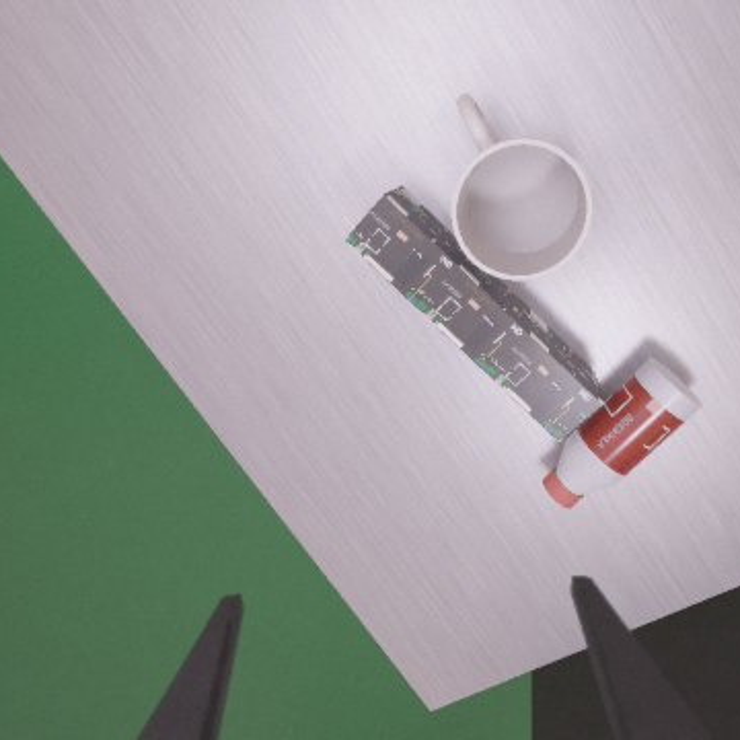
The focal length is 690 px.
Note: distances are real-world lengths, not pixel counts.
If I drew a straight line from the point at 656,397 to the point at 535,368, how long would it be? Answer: 3.5 inches
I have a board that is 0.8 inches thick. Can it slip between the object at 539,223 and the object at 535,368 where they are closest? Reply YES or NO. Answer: NO
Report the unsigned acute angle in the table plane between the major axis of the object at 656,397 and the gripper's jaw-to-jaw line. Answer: 49 deg
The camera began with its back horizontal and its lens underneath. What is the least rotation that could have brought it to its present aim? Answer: 23 deg
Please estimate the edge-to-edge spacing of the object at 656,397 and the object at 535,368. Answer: 0.6 inches
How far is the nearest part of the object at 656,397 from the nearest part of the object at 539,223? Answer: 4.0 inches
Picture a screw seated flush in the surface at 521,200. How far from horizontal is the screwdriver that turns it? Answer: 90 deg
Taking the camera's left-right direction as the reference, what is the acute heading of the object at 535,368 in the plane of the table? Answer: 41 deg
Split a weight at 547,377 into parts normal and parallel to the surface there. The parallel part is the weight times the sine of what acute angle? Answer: 0 deg
